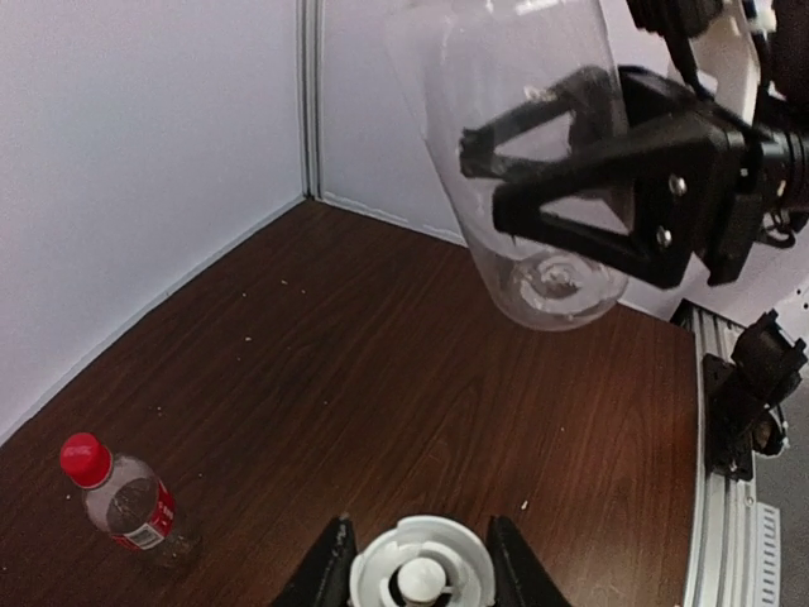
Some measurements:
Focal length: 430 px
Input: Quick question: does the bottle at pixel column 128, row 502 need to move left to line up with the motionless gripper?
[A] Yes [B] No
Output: B
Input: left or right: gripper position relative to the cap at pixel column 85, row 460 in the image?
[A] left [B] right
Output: B
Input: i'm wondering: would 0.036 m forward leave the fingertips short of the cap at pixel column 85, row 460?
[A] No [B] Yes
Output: B
